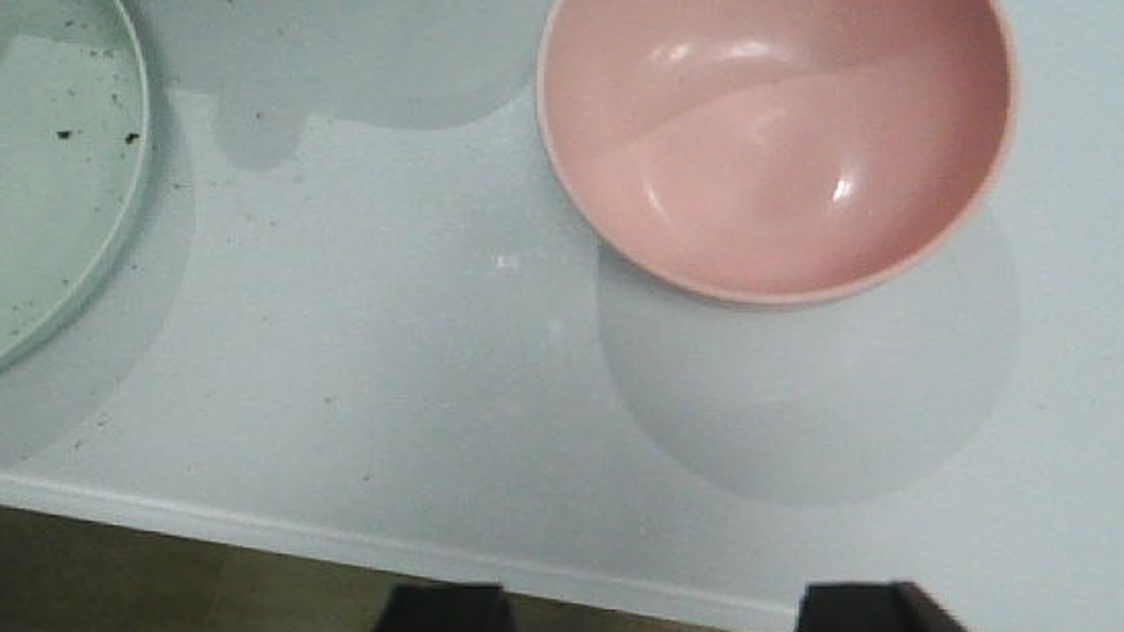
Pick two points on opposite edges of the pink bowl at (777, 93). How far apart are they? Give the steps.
Physical size: about 13.3 cm
Edges: (540, 110), (1011, 110)
Apparent size = 1011 - 540 = 471 px
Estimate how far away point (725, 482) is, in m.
0.321
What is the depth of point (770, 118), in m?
0.343
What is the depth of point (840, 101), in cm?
33.6
